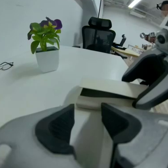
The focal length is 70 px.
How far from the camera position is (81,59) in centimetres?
30.4

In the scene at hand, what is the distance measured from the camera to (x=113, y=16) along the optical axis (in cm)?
230.4

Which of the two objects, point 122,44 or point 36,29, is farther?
point 122,44

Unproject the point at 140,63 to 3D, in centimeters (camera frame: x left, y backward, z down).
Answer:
(-12.8, -11.8, -4.2)

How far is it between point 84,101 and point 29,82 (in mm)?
155

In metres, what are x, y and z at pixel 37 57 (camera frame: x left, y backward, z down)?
(0.124, -0.145, -0.065)

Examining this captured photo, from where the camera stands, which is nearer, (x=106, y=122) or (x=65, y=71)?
(x=106, y=122)

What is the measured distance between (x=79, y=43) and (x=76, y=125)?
125.7 cm

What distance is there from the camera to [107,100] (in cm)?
12.4

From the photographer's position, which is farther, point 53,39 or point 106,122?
point 53,39

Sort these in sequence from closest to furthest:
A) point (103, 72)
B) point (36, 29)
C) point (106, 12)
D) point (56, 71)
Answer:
1. point (36, 29)
2. point (56, 71)
3. point (103, 72)
4. point (106, 12)

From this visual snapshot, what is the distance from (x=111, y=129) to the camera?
7.5 cm

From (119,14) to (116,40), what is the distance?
1527mm

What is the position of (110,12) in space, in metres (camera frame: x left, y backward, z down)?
(-1.459, -2.208, -3.767)

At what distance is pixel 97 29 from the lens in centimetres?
74.7

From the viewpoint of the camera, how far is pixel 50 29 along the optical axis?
4.88 inches

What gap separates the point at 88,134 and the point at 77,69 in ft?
0.62

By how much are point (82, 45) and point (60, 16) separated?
881 mm

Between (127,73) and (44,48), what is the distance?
9.28 inches

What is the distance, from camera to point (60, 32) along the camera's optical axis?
0.15m

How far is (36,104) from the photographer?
11.6 cm

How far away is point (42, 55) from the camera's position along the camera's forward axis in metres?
0.15

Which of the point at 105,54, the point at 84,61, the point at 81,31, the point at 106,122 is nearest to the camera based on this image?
the point at 106,122
